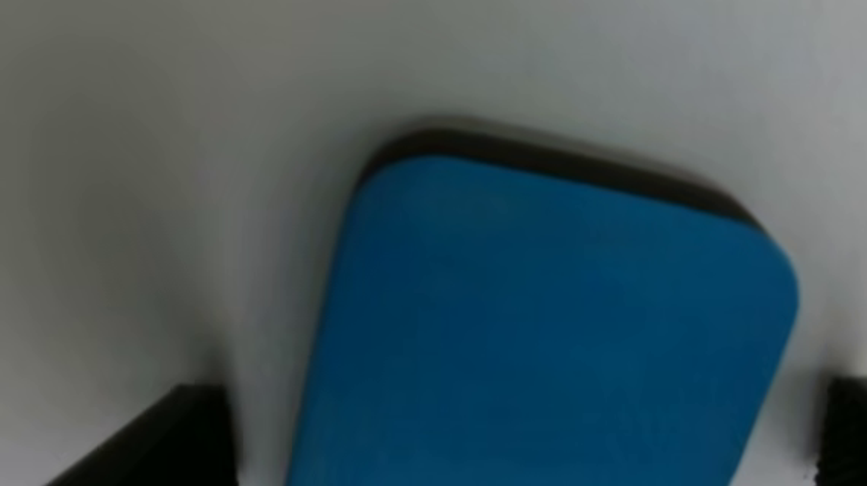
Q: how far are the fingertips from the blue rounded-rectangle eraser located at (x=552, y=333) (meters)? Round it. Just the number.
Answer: 0.02
